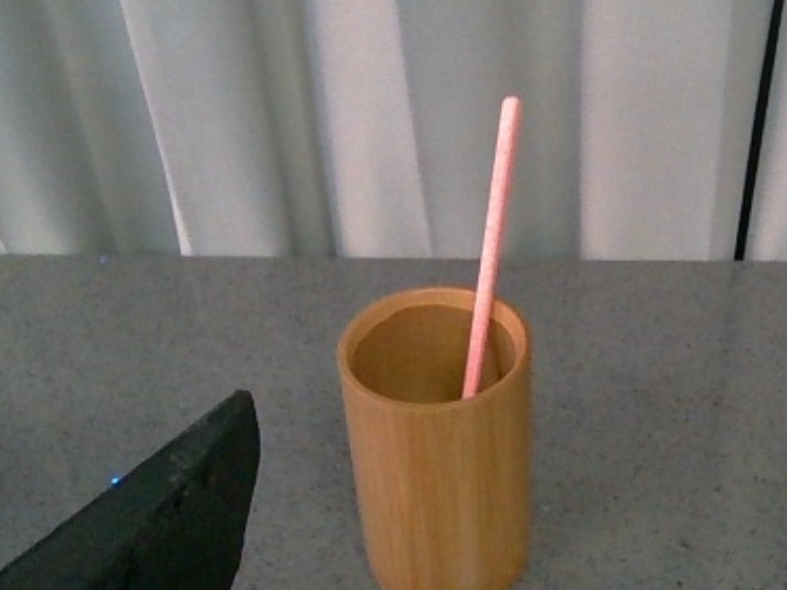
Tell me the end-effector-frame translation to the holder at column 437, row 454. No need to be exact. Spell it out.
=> left: four centimetres, down: seventeen centimetres, forward: sixteen centimetres
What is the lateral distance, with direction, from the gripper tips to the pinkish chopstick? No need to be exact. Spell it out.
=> left: two centimetres
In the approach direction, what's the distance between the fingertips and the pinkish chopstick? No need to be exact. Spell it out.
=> twenty-four centimetres
